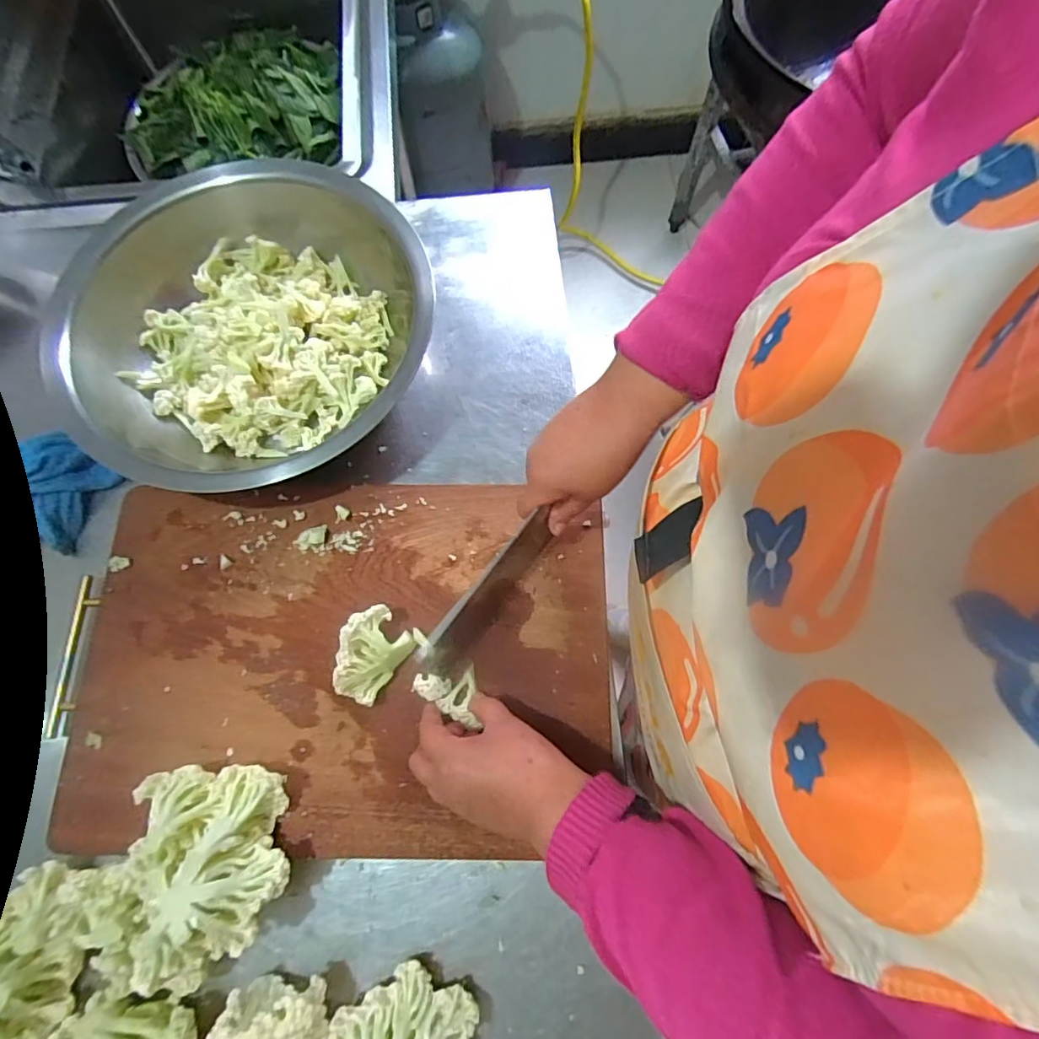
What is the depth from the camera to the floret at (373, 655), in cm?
47.3
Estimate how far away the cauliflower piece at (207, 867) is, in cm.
42.0
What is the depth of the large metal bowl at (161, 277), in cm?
56.9
